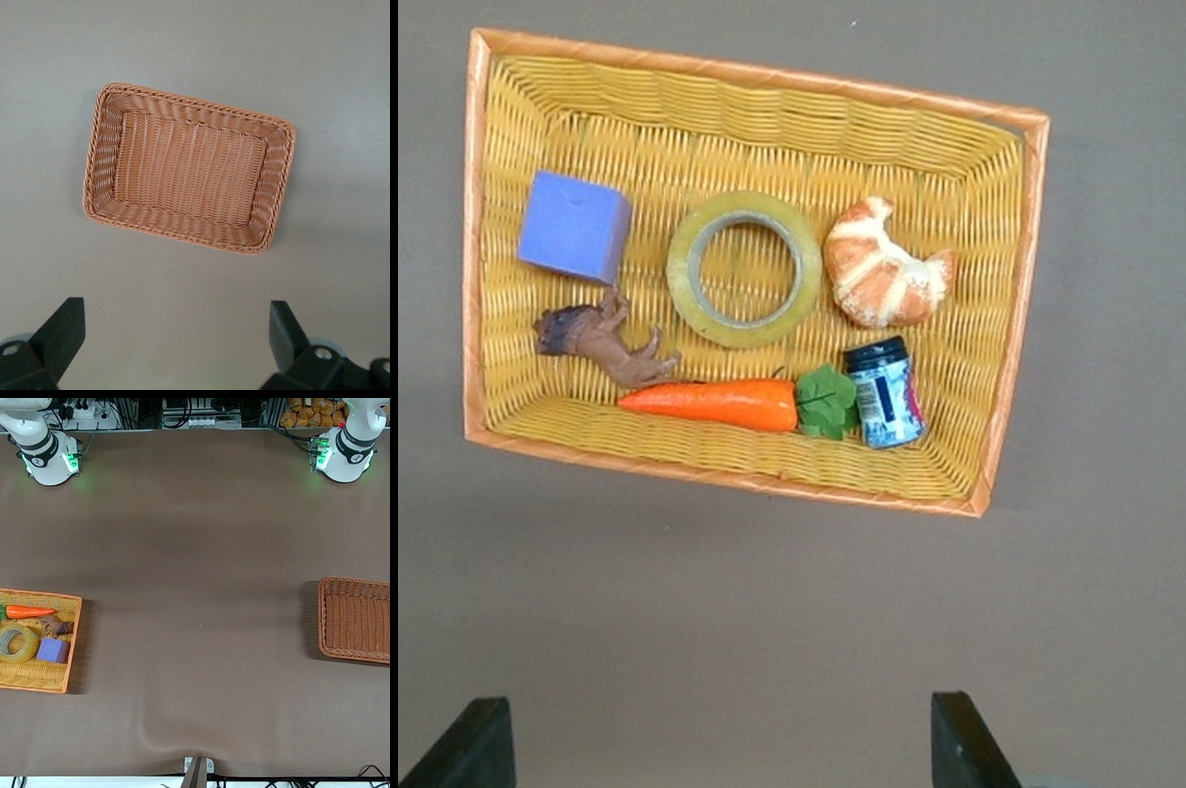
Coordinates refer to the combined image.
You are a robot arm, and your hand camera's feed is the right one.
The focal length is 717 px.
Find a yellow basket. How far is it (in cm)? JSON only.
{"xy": [989, 314], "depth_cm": 52.9}
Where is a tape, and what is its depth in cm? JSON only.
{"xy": [743, 272], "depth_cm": 55.4}
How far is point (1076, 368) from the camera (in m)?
0.57
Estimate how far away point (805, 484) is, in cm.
53.7
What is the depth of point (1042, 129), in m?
0.48
